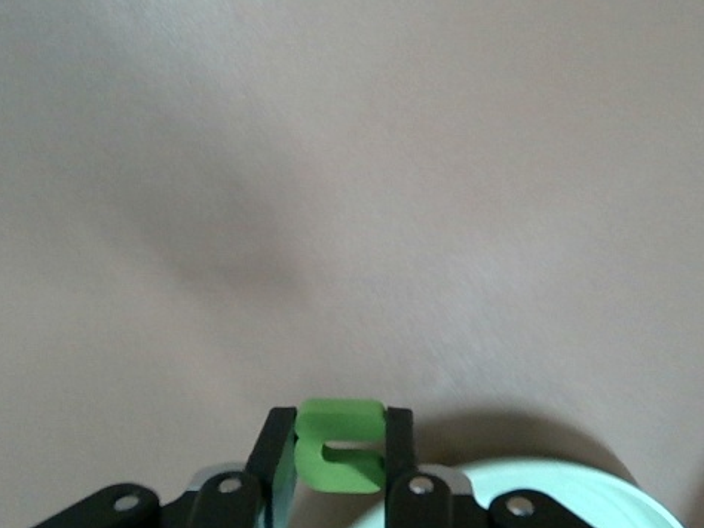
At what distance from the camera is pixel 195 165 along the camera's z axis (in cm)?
22.1

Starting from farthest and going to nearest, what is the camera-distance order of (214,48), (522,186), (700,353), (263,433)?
(700,353) > (522,186) > (214,48) > (263,433)

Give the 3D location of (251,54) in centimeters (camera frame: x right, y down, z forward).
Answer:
(-3.8, -7.9, 21.5)

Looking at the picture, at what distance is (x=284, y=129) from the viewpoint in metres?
0.221

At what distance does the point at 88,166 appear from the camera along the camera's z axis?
0.712 ft

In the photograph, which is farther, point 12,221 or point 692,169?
point 692,169

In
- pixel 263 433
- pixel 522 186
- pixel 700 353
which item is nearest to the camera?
pixel 263 433

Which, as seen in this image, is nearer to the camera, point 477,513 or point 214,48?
point 477,513

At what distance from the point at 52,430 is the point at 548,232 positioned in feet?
0.712

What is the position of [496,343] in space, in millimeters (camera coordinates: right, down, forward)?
(62, 34, 247)

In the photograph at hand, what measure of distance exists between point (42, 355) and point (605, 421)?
24.0 centimetres

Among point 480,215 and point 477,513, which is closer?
point 477,513

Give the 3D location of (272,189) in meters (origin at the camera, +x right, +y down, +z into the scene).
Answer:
(-0.031, -0.029, 0.225)

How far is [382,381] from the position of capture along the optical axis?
0.245 m

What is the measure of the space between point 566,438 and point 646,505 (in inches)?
1.58

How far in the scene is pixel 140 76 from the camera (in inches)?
8.37

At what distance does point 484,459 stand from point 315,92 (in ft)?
0.569

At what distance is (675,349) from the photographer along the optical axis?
0.257m

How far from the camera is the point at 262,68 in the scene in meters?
0.216

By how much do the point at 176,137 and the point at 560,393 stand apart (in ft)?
0.639

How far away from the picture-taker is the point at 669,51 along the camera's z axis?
23.1cm

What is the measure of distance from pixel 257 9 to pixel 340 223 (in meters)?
0.086

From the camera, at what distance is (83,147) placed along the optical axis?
0.215m
